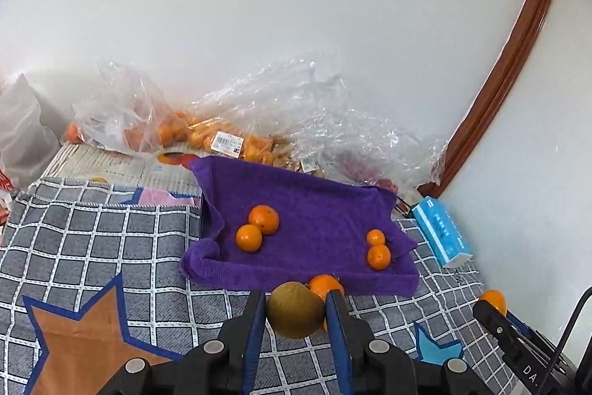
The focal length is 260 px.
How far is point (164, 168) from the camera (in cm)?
37.7
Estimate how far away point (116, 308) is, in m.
0.209
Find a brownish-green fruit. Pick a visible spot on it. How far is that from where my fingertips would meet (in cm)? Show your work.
Where the fingertips would meet: pixel (293, 298), depth ≈ 13.1 cm
Brownish-green fruit: pixel (294, 310), depth ≈ 11.1 cm
Ahead = object depth - fingertip depth = 11.1 - 13.1 = -2.0 cm
Right of the fingertips ≈ 0.0 cm
Down from the fingertips ≈ 0.0 cm
Straight-line distance = √(ahead² + right² + down²) = √((-2.0)² + 0.0² + 0.0²) = 2.0 cm
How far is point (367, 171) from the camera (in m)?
0.520
